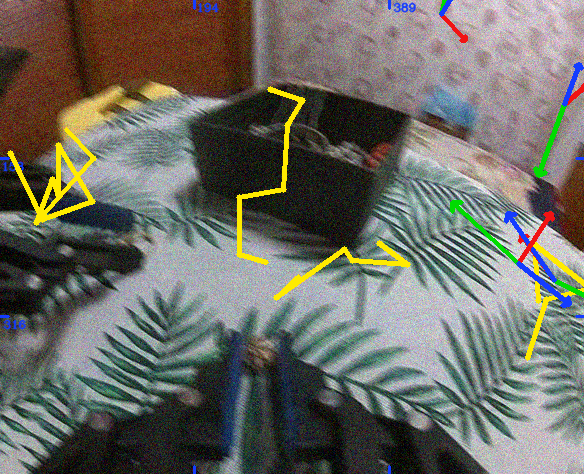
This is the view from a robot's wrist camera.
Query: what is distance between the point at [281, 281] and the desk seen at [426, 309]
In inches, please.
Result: I get 3.3 inches.
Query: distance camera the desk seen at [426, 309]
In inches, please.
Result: Roughly 5.9 inches.
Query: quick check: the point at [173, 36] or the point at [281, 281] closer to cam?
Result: That's the point at [281, 281].
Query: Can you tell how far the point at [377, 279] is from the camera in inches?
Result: Its depth is about 6.4 inches.
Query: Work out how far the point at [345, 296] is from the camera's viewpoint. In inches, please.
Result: 6.0 inches or so.
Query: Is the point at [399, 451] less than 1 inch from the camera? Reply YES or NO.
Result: NO
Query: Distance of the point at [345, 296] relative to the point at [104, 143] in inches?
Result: About 12.8 inches.
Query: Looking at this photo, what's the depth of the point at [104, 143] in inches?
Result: It's 11.5 inches away.
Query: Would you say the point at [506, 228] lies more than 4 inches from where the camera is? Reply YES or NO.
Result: YES
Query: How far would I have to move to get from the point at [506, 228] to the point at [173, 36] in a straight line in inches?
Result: About 45.6 inches.
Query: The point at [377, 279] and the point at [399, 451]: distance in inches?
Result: Straight line: 4.3 inches.
